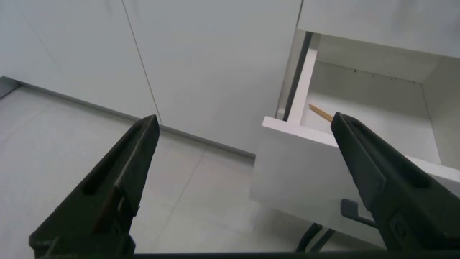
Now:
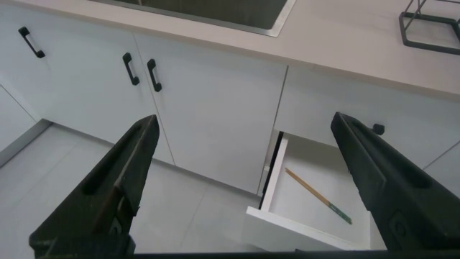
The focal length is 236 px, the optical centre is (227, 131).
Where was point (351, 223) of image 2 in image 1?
hidden
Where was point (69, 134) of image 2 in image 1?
[38, 98]
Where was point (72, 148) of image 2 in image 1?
[40, 112]
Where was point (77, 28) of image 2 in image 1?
out of view
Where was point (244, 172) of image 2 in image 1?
[251, 122]
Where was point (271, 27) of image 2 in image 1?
out of view
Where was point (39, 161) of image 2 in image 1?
out of view
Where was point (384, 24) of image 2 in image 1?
out of view
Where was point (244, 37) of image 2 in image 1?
out of view
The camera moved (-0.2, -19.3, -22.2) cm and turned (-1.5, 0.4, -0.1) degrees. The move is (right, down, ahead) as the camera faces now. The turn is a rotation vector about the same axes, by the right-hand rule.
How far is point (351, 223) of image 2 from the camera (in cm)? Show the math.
In image 1: hidden, so can't triangulate
Estimated depth ≈ 65.9 cm
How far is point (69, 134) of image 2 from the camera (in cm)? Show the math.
In image 1: (38, 98)
Lens distortion: small
Corrected for the turn = (38, 98) rotated by (1.5, -0.4, 0.1) degrees = (35, 91)
Disparity in y = 91 - 134 = -43 px
Pixels from centre = 91 - 131 = -40 px
Depth = (focal length · move down - pixels from centre · move ahead) / disparity = (236 · (-19.3) - (-40) · (-22.2)) / (-43) = (-4554.8 - 888) / (-43) = -5442.8 / (-43) = 126.6 cm
